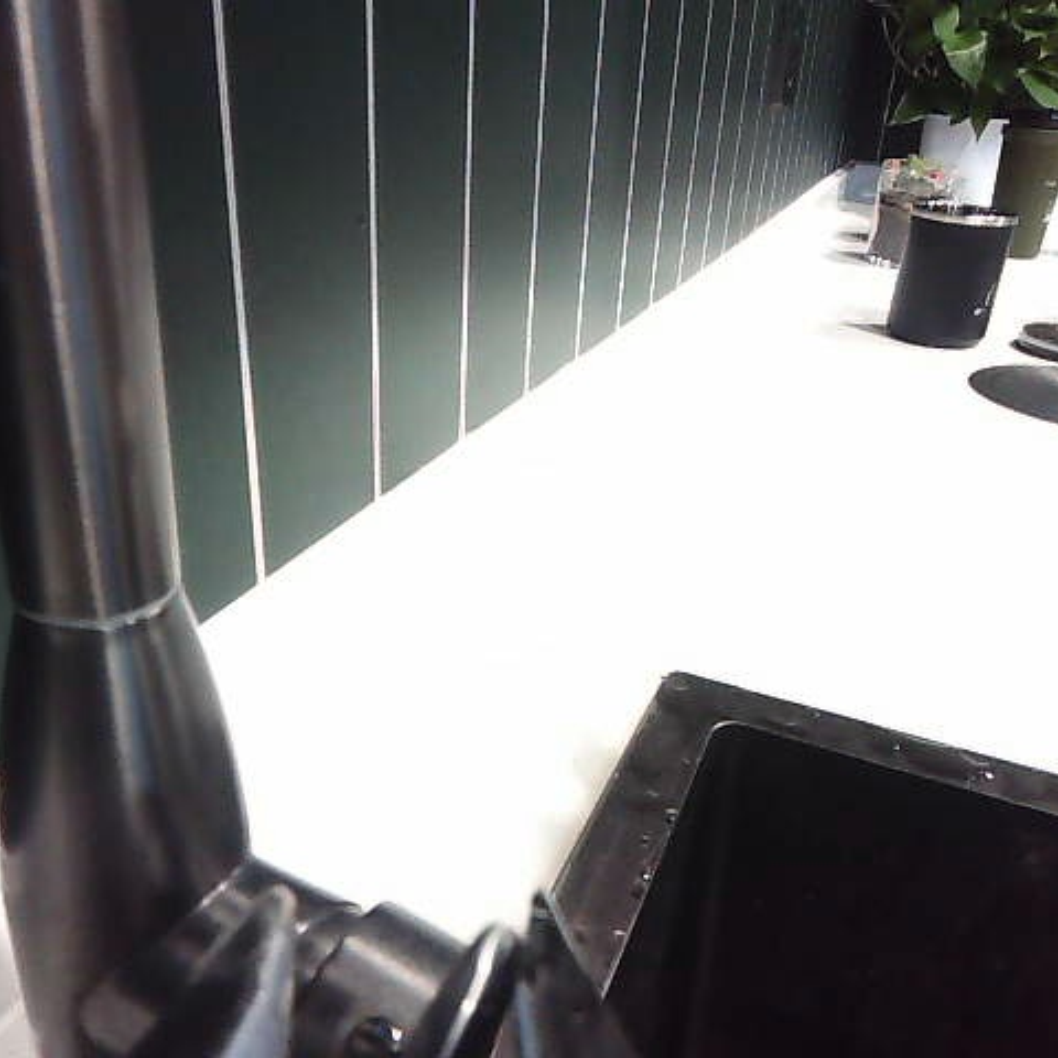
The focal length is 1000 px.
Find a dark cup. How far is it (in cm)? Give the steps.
Location: (953, 265)
Opposite edges: (934, 345), (968, 206)
Size in pixels = √((968 - 934)² + (345 - 206)²) = 143 px
Real size ≈ 11.2 cm
Depth = focal length · real size / size in pixels = 1000 · 11.2 / 143 = 78.3 cm
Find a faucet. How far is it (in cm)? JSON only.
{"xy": [164, 942], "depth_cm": 16.5}
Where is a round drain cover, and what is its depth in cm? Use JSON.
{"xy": [1054, 395], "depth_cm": 74.0}
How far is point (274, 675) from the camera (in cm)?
34.2
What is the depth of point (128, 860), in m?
0.16
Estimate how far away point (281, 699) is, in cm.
34.9
